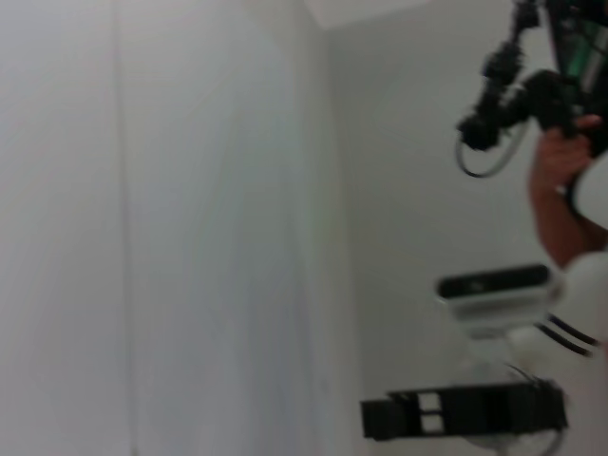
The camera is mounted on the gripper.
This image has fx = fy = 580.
Query: Depth of the surface at (191,205) from the viewer? Tell me briefly.
Result: 0.91 m.
Query: From the camera, how far is the surface at (234,141)? Tell me briefly.
Result: Somewhere near 1.10 m.
Query: distance from the surface at (234,141) to the surface at (264,69)? Tell me briefly.
Result: 0.30 m
Query: How far does the camera sit from the surface at (91,301)? Answer in a sentence.
Result: The depth is 0.66 m.
